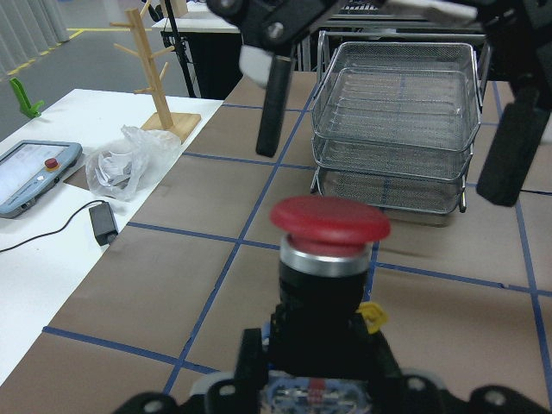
Is the spot at (152, 107) in excess of 3000 millimeters from the lens? Write 1 for yes and 0 for no. -> 0
Is the spot at (185, 209) in excess of 380 millimeters from the lens? Write 1 for yes and 0 for no. -> 1
Is the spot at (463, 91) in excess of 1000 millimeters from the lens? Write 1 for yes and 0 for no. -> 0
Is the spot at (463, 189) in excess of 400 millimeters from the lens? Write 1 for yes and 0 for no. -> 1
Is the spot at (370, 400) in excess of 220 millimeters from the lens? Write 1 for yes and 0 for no. -> 0
Is the spot at (174, 163) in excess of 1500 millimeters from the lens? Write 1 for yes and 0 for no. -> 0
Say the depth of the spot at (337, 103). Report lengths in mm. -> From the viewpoint of this photo, the spot at (337, 103) is 854 millimeters away.
Give an estimate of the distance between the spot at (174, 163) and the spot at (370, 400). Report lengths in mm. -> Measured point to point, the spot at (174, 163) and the spot at (370, 400) are 922 millimeters apart.
